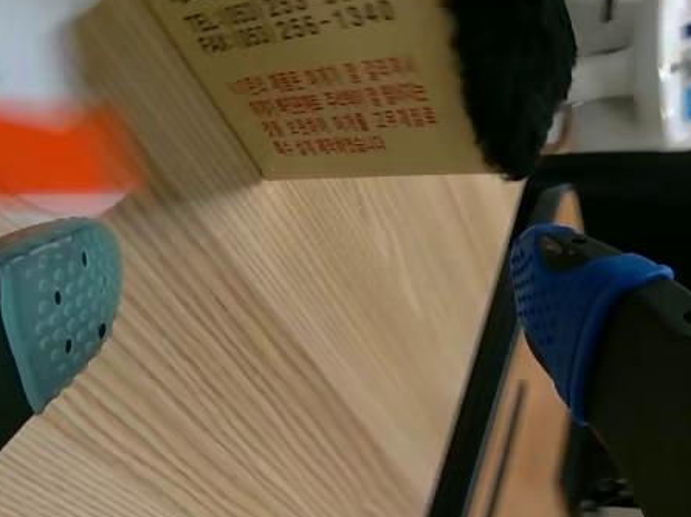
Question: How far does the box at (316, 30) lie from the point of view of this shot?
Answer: 17.1 centimeters

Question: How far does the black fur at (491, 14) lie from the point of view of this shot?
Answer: 15.3 centimeters

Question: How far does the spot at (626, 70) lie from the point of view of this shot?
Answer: 206.2 centimeters

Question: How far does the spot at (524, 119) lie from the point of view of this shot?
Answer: 17.3 centimeters

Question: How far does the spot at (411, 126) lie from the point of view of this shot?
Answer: 18.4 centimeters

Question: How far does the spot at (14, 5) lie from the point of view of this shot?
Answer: 16.8 centimeters

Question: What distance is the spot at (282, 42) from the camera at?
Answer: 18.0 centimeters

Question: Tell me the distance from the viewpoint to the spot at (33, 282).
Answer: 9.9 centimeters

